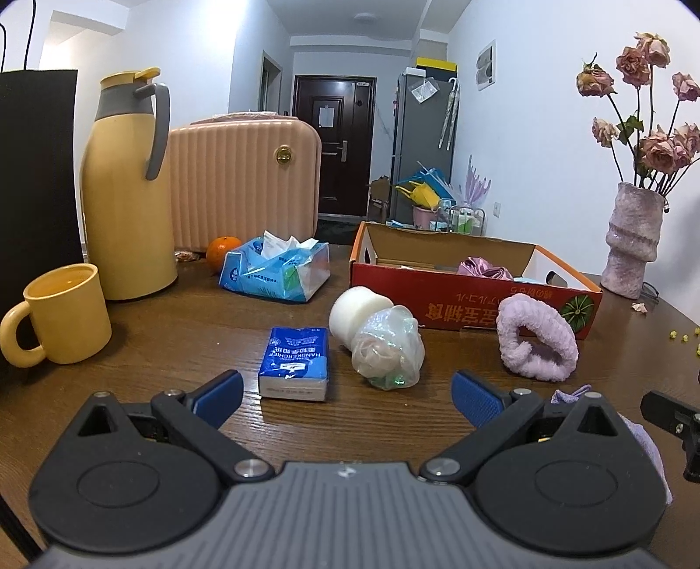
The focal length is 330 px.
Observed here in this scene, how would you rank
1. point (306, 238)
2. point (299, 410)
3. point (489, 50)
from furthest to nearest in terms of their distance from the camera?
point (489, 50)
point (306, 238)
point (299, 410)

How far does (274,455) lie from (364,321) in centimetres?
13.1

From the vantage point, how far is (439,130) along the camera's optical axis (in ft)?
8.849

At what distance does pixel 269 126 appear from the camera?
1.483 feet

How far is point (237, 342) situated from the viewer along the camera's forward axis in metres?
0.316

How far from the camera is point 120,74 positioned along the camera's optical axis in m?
0.271

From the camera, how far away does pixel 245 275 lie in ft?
1.303

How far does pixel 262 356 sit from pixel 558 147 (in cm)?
143.2

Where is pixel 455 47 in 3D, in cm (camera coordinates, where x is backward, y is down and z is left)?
(-248.9, -246.3, -107.5)

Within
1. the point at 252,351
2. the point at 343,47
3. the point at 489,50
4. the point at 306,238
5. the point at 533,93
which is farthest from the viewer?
the point at 343,47

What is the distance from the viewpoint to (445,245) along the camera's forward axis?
0.549 metres

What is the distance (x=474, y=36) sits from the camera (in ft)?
6.359

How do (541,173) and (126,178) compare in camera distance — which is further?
(541,173)

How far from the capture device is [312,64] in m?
3.840

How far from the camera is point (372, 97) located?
4.041 meters

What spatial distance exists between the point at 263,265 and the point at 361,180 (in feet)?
14.588

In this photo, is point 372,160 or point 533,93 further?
point 372,160

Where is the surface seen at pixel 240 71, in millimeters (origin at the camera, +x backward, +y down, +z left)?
(-2318, -1973, 960)

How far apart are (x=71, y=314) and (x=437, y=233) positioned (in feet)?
1.756

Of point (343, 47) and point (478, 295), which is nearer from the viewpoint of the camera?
point (478, 295)

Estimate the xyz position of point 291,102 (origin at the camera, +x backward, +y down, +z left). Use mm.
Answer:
(-4115, -2748, 822)

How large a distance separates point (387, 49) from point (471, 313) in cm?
470.8

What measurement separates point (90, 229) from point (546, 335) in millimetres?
540
